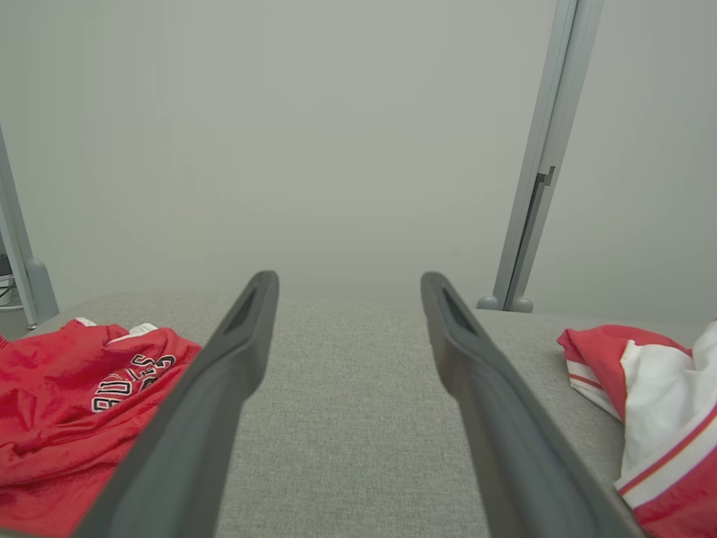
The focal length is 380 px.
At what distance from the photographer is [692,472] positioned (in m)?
0.20

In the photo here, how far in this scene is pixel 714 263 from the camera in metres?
0.68

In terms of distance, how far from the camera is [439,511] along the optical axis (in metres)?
0.22

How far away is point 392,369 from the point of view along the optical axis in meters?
0.33

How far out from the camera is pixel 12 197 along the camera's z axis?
71.5 centimetres

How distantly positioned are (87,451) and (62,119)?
0.68 metres

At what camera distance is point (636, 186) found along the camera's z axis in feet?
2.09

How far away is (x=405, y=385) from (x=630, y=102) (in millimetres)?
610

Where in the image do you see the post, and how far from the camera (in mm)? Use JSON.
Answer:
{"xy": [537, 184], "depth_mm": 661}

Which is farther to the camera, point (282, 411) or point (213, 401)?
point (282, 411)

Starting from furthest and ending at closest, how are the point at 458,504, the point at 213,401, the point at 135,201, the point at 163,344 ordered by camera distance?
the point at 135,201 > the point at 163,344 > the point at 458,504 > the point at 213,401

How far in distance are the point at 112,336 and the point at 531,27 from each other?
2.231 feet

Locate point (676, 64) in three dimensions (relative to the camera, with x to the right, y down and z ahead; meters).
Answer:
(0.504, -0.324, 0.554)

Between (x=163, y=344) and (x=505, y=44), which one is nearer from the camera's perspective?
(x=163, y=344)

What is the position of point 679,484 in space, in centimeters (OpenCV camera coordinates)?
(17.6, 11.8, 19.7)

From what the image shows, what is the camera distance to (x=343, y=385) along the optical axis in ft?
1.02

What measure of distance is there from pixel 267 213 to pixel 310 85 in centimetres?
23.7

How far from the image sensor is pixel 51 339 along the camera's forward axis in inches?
12.16
